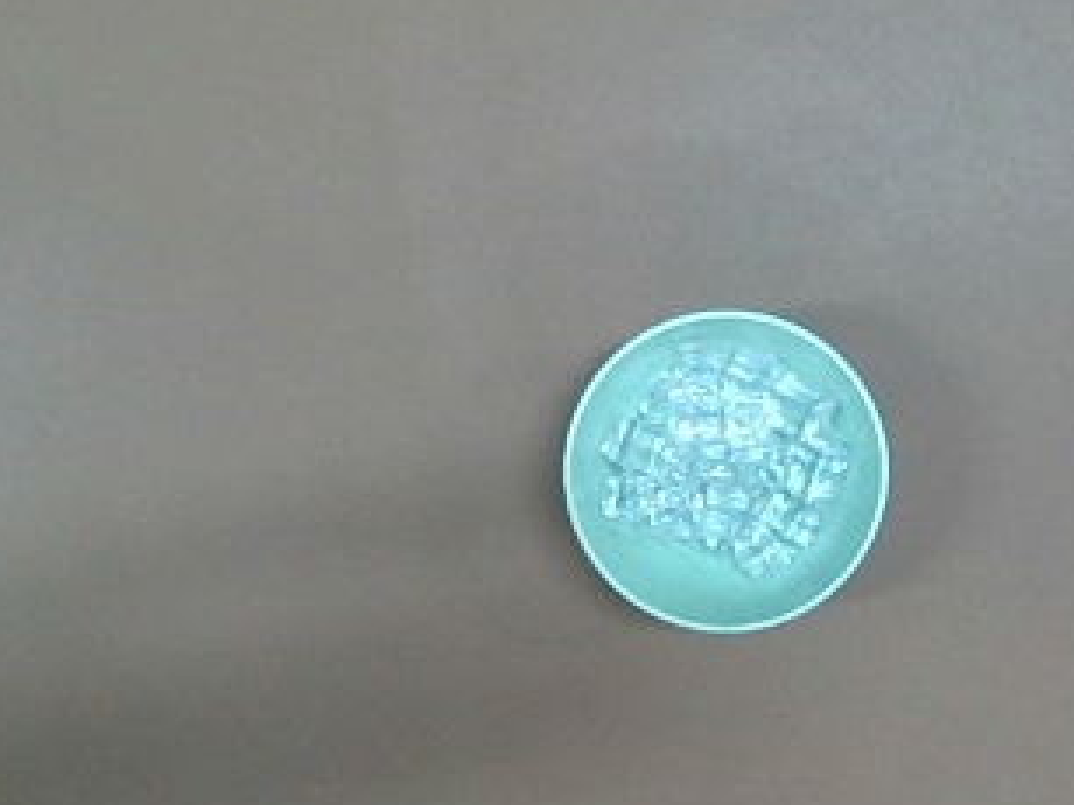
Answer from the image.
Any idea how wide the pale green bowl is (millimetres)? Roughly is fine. 135 millimetres
